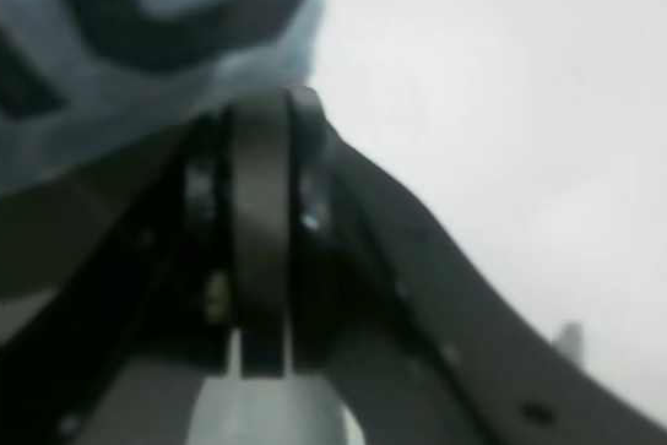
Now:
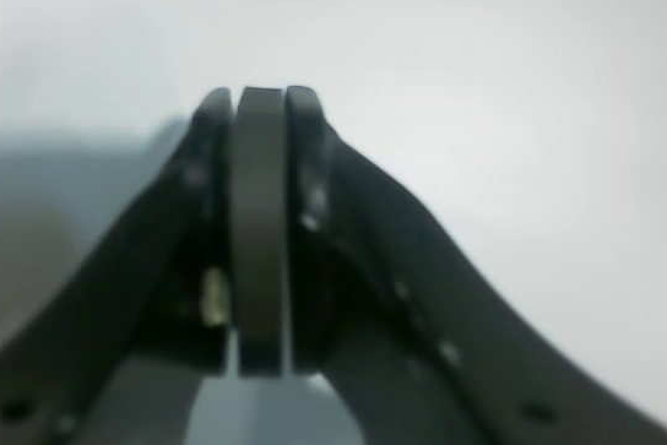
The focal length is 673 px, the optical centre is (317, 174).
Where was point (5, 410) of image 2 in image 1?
on the gripper
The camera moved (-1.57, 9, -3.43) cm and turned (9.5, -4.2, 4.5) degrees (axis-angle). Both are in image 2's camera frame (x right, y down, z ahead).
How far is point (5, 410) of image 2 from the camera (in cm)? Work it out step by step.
Same point in image 1: it moves with the camera, so can't triangulate
Depth by eye ~ 5.7 cm
